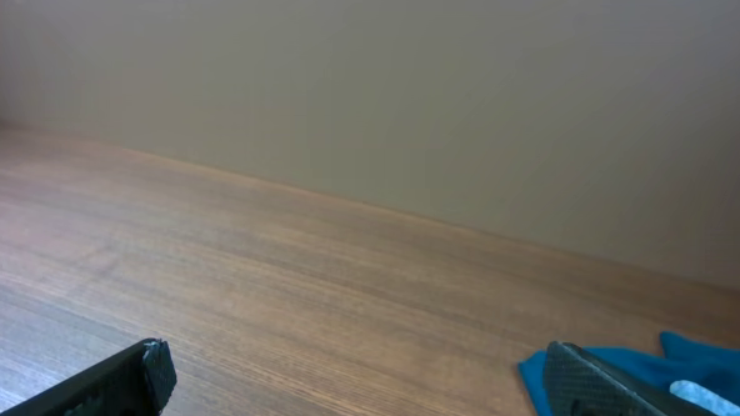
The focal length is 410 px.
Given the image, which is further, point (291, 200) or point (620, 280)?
point (291, 200)

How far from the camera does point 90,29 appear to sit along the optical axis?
68.0 centimetres

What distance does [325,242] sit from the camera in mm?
524

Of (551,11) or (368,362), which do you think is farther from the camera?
(551,11)

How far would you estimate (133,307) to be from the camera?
0.368m

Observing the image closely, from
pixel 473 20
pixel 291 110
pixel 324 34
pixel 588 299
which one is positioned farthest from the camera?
pixel 291 110

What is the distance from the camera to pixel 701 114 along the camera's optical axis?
489 millimetres

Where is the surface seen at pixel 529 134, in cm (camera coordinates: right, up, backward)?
(21.4, 9.9, -55.0)

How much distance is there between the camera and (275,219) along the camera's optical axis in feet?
1.865

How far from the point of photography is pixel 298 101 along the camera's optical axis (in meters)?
0.624

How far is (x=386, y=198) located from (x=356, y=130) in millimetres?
115

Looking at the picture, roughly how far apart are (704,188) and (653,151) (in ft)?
0.258

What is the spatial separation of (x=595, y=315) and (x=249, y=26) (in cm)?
60.1

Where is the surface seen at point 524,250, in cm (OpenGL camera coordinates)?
(21.7, -6.0, -57.7)

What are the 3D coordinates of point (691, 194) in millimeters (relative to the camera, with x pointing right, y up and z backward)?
(410, 17, -523)

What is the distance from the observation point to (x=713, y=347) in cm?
42.1

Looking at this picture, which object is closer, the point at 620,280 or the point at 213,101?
the point at 620,280

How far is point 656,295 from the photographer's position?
51.3 cm

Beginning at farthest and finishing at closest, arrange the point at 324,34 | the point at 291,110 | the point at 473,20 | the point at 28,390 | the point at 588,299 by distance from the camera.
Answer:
the point at 291,110
the point at 324,34
the point at 473,20
the point at 588,299
the point at 28,390

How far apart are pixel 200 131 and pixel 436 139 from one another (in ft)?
1.332

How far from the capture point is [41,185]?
0.569 m

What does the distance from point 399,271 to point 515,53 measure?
313 millimetres

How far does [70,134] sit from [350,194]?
58.9 cm
